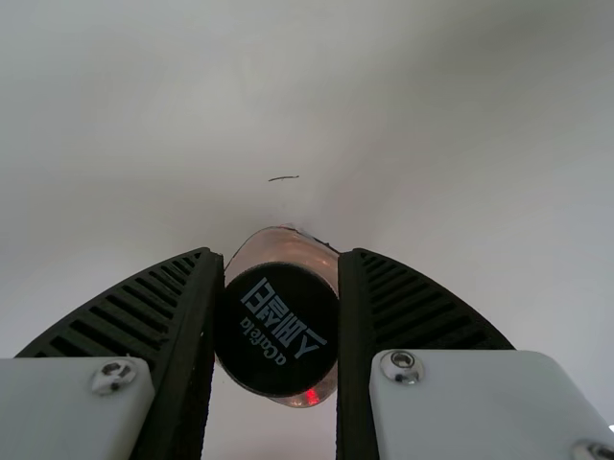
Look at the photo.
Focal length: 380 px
Tell me how far into the scene pixel (441, 378) sits, measured from the camera. Answer in cm. Answer: 6.7 centimeters.
Is pixel (334, 131) nearer than 20 centimeters to the camera or not? Answer: No.
Could you check which is nearer to the camera, pixel (438, 389) or pixel (223, 398)? Answer: Pixel (438, 389).
the depth at pixel (429, 255)? Answer in cm. Answer: 27.7 centimeters.
Where along the depth axis is pixel (241, 14), counting from the camera? Answer in cm. Answer: 30.1 centimeters.
